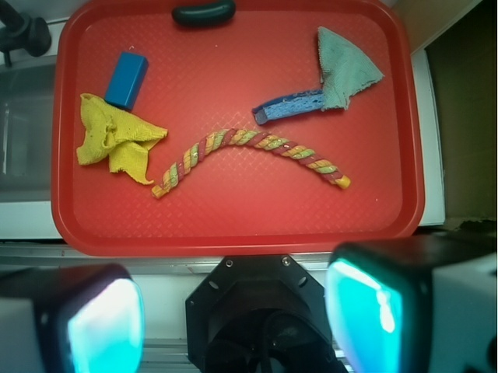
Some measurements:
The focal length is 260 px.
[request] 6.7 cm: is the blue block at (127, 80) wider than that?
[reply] no
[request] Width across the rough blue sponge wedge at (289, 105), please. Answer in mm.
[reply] 21 mm
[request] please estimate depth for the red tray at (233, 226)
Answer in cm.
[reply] 27.7 cm
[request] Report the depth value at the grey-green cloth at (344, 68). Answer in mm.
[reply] 271 mm
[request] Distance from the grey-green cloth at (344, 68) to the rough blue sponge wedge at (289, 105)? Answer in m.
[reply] 0.078 m
